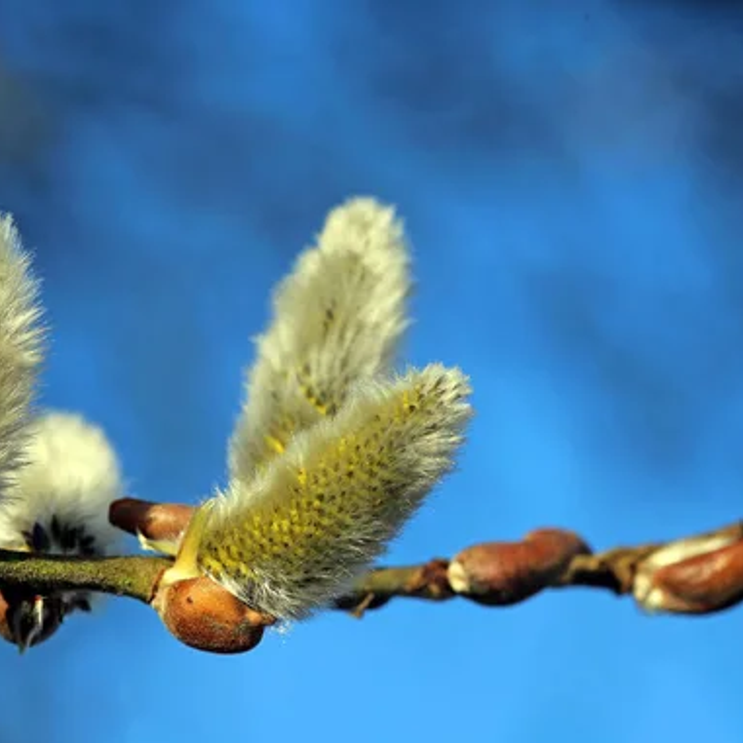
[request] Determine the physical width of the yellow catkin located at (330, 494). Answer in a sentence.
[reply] The real-world width of the yellow catkin located at (330, 494) is close to 1.0 cm.
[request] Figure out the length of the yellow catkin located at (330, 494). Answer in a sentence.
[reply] The estimated length of the yellow catkin located at (330, 494) is 2.2 cm.
